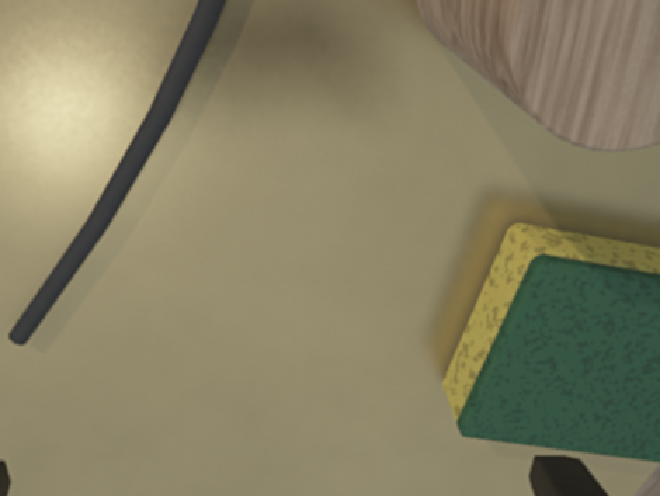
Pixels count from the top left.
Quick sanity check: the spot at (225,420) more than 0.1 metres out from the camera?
yes
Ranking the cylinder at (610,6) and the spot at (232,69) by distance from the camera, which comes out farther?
The spot at (232,69) lies farther out.
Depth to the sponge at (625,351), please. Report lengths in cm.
Its depth is about 19.4 centimetres.
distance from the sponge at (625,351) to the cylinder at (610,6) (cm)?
Best guess: 12.5 centimetres.
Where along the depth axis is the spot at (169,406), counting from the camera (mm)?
Close to 223 millimetres.
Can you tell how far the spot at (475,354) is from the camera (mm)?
Its depth is about 204 millimetres.
